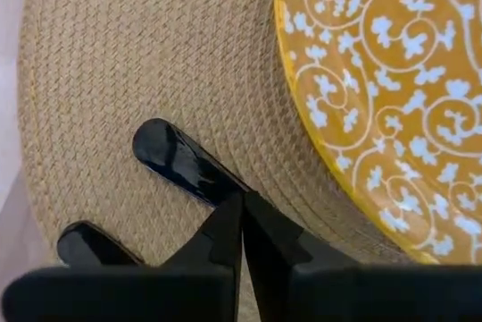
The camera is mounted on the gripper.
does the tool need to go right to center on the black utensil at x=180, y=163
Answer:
no
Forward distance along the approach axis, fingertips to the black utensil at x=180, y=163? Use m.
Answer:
0.008 m
